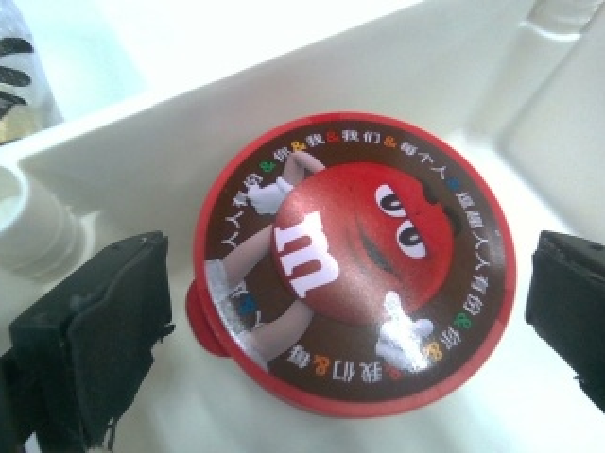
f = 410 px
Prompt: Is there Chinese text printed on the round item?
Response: Yes, around its edge.

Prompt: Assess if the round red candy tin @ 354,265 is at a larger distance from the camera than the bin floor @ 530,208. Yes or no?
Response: No

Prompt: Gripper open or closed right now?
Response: Open.

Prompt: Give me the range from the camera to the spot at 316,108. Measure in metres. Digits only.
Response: 0.115

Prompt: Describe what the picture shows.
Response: A round red and brown M&M's container with a red cartoon character on it sits in a white bin between two black gripper fingers.

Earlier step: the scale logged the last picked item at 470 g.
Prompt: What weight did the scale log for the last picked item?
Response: 470 g.

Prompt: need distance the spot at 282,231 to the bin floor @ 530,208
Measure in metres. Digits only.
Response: 0.132

